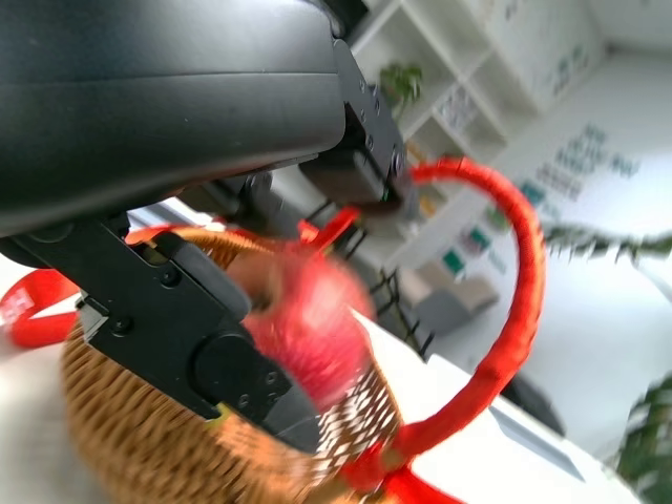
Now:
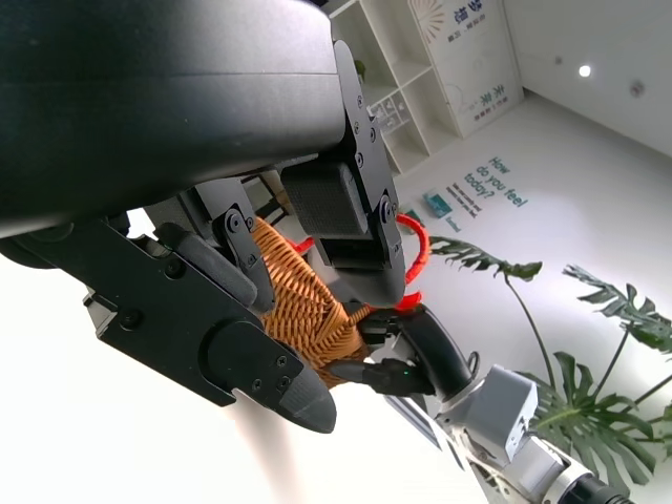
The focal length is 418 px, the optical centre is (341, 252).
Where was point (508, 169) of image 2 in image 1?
[606, 135]
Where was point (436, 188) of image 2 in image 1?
[523, 177]
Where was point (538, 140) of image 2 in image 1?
[636, 95]
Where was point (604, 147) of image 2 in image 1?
out of view
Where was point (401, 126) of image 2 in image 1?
[471, 120]
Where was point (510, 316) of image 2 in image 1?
[646, 304]
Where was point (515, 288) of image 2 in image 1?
[648, 271]
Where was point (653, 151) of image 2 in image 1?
out of view
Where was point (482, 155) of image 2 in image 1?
[570, 128]
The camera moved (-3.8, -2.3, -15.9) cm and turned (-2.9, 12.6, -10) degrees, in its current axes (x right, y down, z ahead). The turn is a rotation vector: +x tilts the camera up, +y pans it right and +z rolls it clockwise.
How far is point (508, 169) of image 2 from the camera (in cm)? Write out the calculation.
Same point in image 1: (606, 135)
Lens distortion: small
Without the rotation = (606, 135) rotated by (2.9, -12.6, 10) degrees = (510, 162)
Shift in y = 162 - 169 = -7 px, too small to triangulate
Depth ~ 359.5 cm
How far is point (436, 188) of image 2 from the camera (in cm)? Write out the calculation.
Same point in image 1: (523, 177)
Lens distortion: small
Without the rotation = (523, 177) rotated by (2.9, -12.6, 10) degrees = (434, 184)
Shift in y = 184 - 188 = -4 px, too small to triangulate
Depth ~ 391.1 cm
